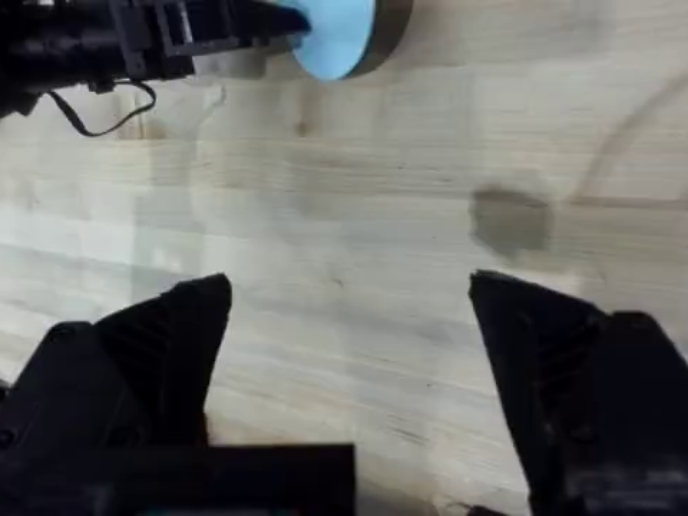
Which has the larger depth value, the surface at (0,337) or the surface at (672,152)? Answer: The surface at (0,337).
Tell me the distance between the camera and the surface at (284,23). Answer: 377 millimetres.
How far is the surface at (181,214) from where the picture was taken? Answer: 528 millimetres.
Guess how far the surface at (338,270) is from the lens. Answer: 442 millimetres.
